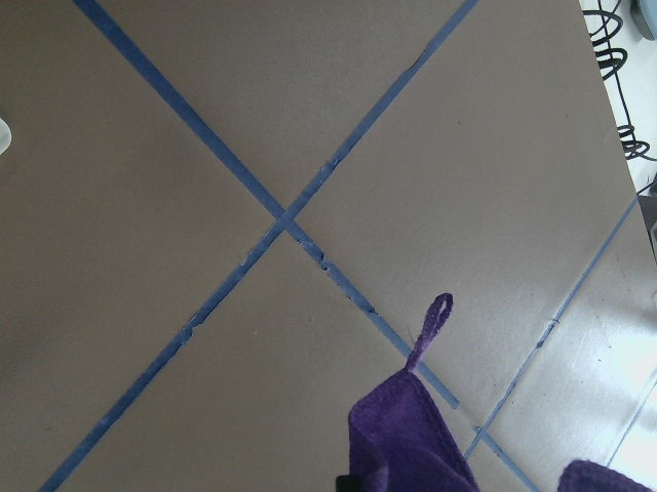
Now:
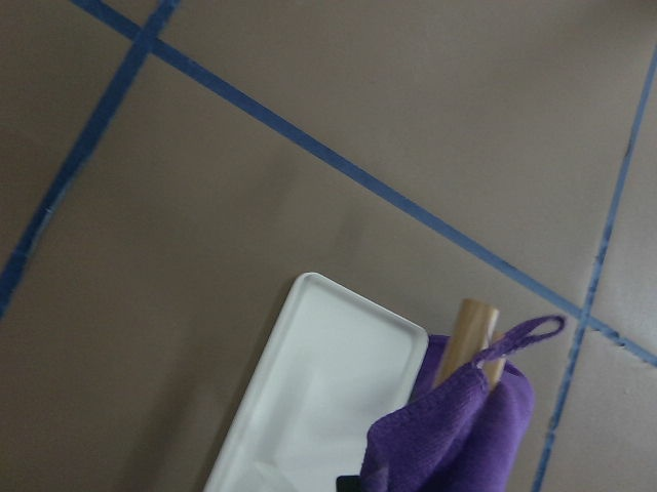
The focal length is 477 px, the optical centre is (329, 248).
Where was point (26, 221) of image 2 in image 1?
out of view
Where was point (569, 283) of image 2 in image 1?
[277, 173]
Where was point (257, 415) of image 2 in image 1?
out of view
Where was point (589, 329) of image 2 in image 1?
[288, 234]
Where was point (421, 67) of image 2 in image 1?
out of view
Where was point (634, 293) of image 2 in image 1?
[361, 221]
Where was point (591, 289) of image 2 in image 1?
[306, 193]
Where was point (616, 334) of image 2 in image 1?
[321, 255]
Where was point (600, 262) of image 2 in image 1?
[328, 169]
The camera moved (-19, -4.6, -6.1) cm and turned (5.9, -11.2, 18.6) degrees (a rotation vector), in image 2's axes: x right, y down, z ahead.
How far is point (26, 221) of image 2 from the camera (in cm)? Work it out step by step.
Match in image 1: out of view, so can't triangulate
Depth by eye ≈ 24.9 cm
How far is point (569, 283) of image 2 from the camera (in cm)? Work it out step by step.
Match in image 1: (277, 173)
Lens distortion: small
Corrected for the turn = (277, 173) rotated by (-5.9, 11.2, -18.6) degrees = (356, 228)
Shift in x = 356 − 569 = -213 px
Pixels from centre = 356 − 329 = 27 px
Depth = (focal length × move right − pixels from centre × move ahead) / shift = (477 × (-19) − 27 × (-6.1)) / (-213) = (-9063 − (-164.7)) / (-213) = -8898.3 / (-213) = 41.8 cm
